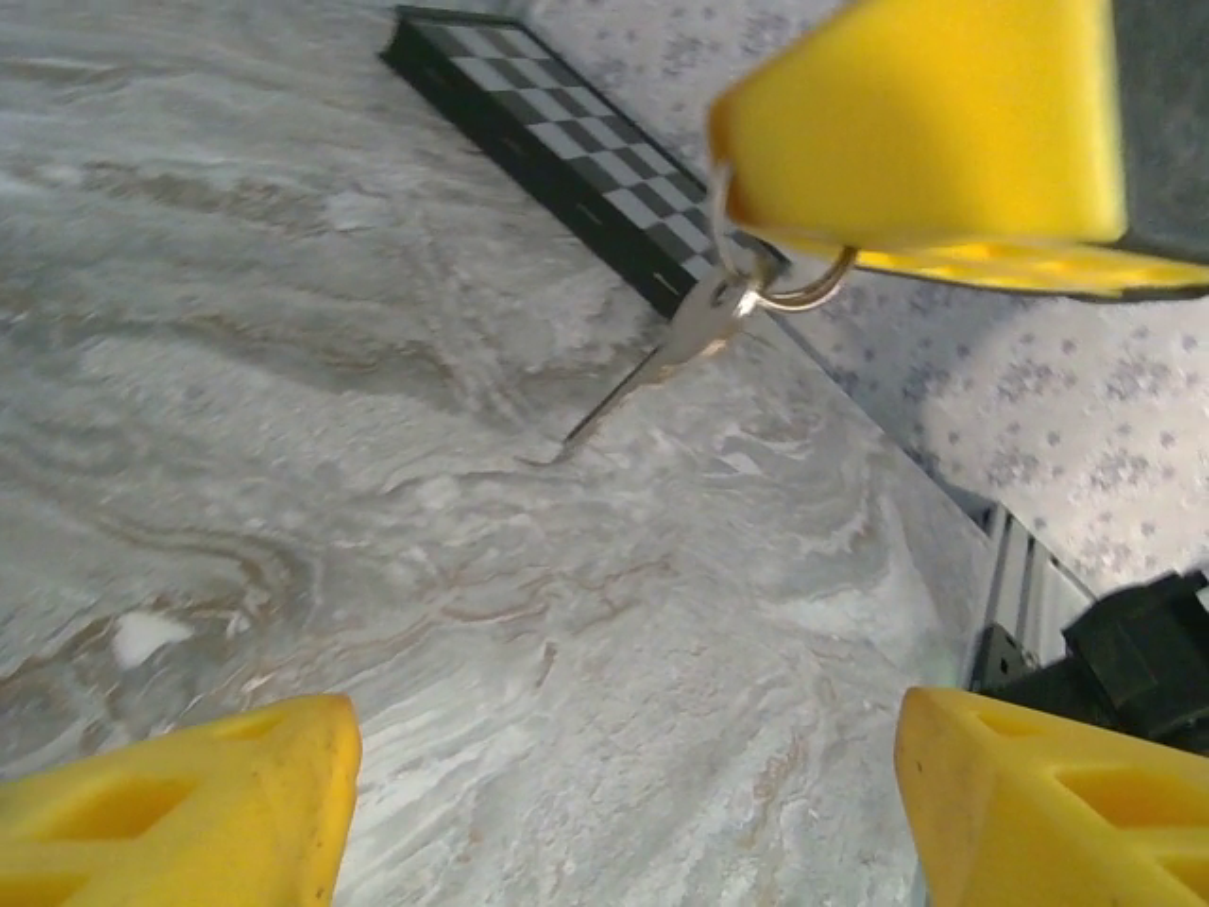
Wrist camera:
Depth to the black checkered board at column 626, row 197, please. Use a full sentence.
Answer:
The distance between the lens and the black checkered board at column 626, row 197 is 57.8 cm.
